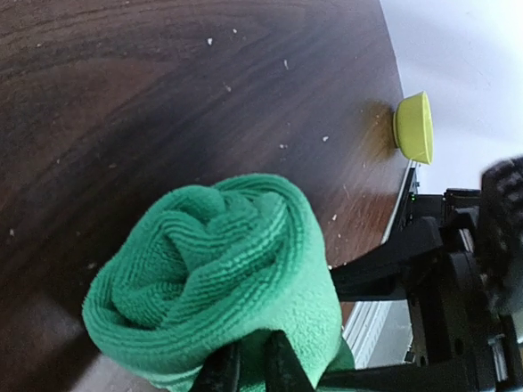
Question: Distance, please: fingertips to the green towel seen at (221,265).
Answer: 41mm

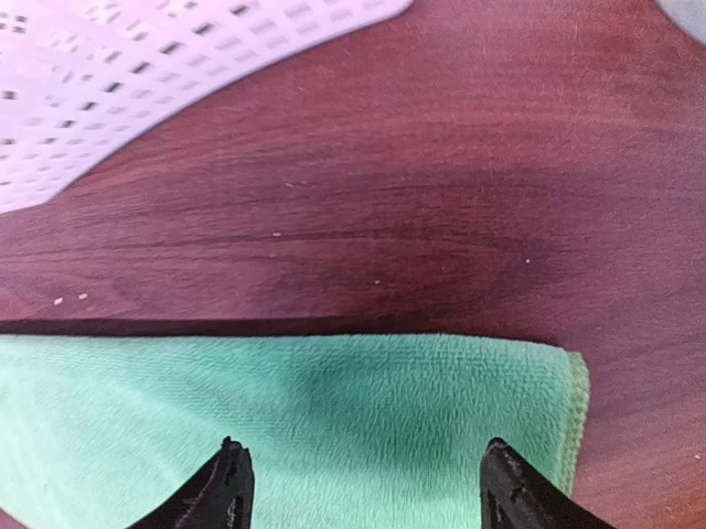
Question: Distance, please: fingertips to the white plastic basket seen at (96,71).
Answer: 124mm

